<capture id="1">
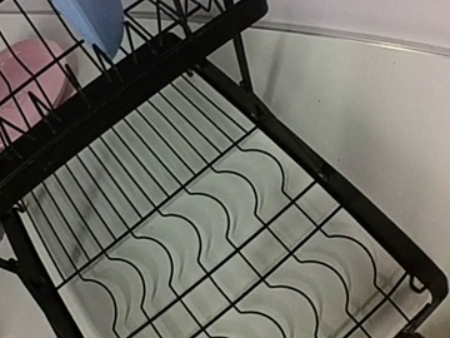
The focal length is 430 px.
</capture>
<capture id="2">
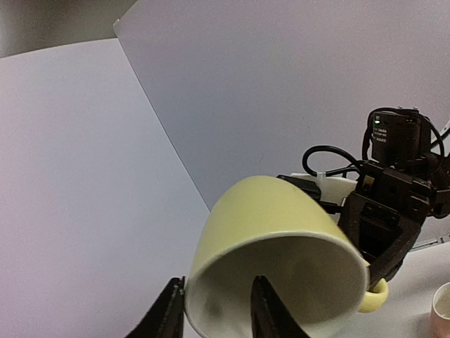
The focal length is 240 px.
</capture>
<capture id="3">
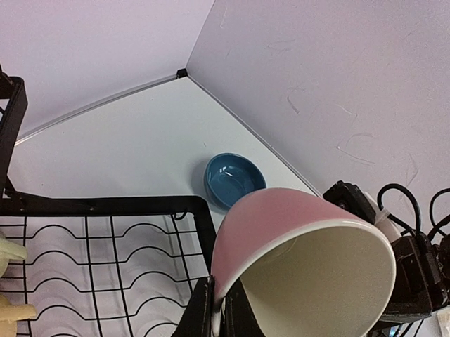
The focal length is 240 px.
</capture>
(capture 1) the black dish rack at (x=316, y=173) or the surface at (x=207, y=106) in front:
The black dish rack at (x=316, y=173).
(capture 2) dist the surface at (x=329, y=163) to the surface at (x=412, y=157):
37.3 cm.
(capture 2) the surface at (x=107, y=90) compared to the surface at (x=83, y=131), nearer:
The surface at (x=83, y=131).
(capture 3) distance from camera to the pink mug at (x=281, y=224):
8.1 cm.
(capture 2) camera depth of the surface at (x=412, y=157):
18.6 cm.
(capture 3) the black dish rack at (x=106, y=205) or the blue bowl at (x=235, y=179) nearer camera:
The black dish rack.
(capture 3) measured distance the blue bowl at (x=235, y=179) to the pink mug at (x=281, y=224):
36.7 cm.
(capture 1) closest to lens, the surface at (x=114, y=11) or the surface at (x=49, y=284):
The surface at (x=114, y=11).
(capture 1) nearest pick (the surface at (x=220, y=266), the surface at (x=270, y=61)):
The surface at (x=220, y=266).
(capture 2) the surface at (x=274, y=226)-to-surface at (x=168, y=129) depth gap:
64.8 cm.
